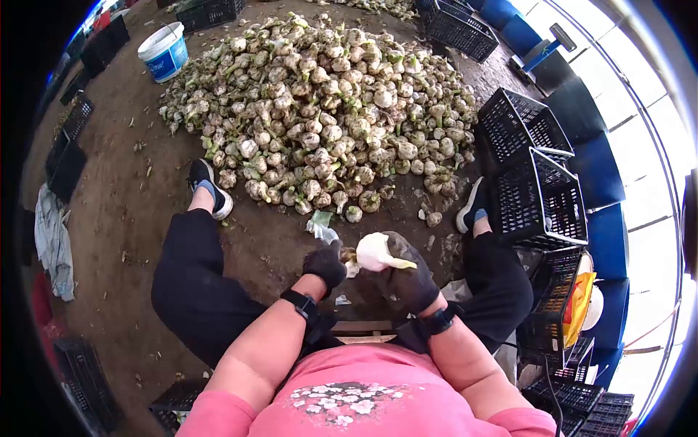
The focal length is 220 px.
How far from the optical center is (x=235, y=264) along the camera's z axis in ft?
1.90

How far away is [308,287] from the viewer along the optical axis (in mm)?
358

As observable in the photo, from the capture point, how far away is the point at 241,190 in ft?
2.06

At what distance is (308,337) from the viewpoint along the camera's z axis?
0.34m

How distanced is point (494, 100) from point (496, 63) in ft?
3.13

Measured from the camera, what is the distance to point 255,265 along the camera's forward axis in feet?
1.94

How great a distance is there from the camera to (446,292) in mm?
673

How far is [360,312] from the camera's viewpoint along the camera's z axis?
2.136ft

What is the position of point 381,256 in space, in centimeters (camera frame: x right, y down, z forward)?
(3.2, 4.4, 32.2)

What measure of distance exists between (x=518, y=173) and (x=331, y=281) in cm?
71.8

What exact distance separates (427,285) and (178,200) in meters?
0.76

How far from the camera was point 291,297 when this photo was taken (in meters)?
0.34

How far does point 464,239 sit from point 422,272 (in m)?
0.51

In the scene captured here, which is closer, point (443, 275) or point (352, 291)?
point (352, 291)

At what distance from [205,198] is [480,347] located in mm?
717

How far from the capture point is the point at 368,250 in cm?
33.4

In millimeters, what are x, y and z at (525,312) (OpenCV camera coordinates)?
(389, 203, 389)

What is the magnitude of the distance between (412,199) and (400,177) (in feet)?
0.28

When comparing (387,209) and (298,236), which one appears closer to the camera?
(298,236)

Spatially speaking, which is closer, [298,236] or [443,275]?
[298,236]

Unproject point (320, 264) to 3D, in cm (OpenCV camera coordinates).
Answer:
(-6.9, 6.8, 39.3)
